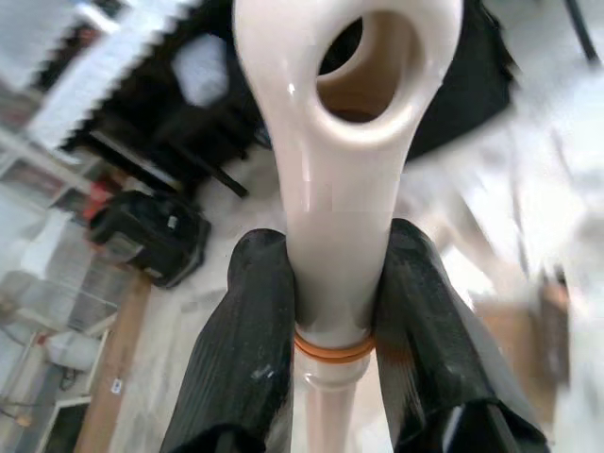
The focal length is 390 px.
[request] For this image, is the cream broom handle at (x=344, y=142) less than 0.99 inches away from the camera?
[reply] Nope
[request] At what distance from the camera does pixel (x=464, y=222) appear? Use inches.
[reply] 34.3 inches
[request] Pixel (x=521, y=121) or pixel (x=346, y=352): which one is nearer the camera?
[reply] Pixel (x=346, y=352)
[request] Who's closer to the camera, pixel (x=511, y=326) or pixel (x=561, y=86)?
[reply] Pixel (x=511, y=326)
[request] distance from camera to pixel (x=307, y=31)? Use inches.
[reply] 2.5 inches
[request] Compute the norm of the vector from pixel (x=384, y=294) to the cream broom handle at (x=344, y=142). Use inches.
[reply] 1.3 inches
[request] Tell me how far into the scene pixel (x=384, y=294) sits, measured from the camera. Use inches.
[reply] 3.0 inches
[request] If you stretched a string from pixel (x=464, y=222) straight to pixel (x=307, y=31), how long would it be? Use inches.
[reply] 34.9 inches
